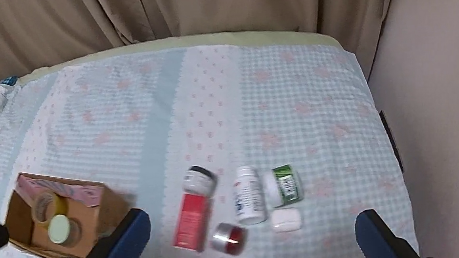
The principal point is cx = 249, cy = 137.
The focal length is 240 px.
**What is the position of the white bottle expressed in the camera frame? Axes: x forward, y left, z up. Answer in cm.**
39.2, 0.3, -9.9

